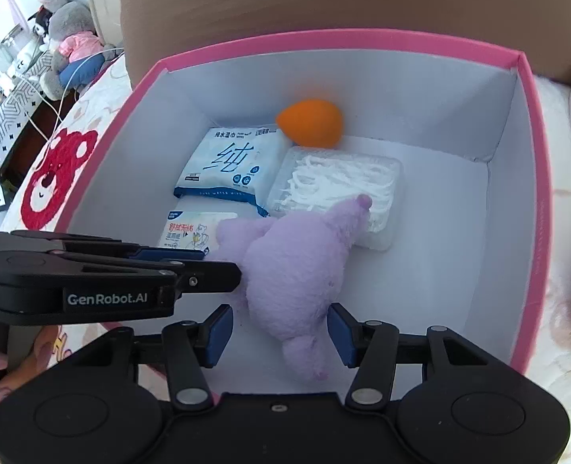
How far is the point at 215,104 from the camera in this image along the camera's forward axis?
0.873ft

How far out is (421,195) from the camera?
20.1cm

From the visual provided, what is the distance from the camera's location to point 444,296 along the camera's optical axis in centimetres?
17.1

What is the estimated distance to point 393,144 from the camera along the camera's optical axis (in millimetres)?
223

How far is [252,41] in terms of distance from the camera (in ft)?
0.583

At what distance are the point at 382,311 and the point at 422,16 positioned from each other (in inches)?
10.23

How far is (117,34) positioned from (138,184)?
0.792m

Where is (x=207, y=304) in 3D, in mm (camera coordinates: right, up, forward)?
(-63, -58, 228)

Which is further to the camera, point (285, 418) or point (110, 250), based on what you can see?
point (110, 250)

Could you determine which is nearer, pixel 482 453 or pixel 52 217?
pixel 482 453

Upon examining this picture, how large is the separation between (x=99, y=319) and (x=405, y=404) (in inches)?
4.03

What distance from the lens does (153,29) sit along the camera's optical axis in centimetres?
30.3

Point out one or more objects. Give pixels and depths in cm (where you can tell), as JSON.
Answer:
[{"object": "small wipes pack", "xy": [194, 232], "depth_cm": 23.9}, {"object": "orange sponge", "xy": [310, 123], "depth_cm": 21.1}, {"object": "purple plush toy", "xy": [301, 272], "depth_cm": 13.8}, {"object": "pink box", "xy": [537, 193]}]

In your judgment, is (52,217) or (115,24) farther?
(115,24)

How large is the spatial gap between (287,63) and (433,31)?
0.158 meters

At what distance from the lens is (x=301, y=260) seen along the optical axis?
0.140 metres

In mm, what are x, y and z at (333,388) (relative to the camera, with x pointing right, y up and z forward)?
(30, -96, 163)

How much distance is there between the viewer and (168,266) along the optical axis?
129 millimetres
